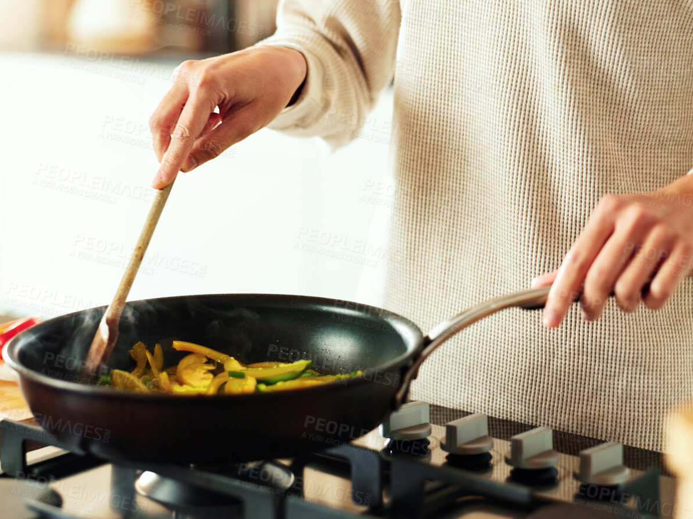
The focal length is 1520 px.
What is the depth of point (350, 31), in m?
1.51
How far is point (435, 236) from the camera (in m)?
1.43
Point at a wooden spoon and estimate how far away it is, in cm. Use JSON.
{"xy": [120, 294], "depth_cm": 112.6}
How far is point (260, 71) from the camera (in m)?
1.35
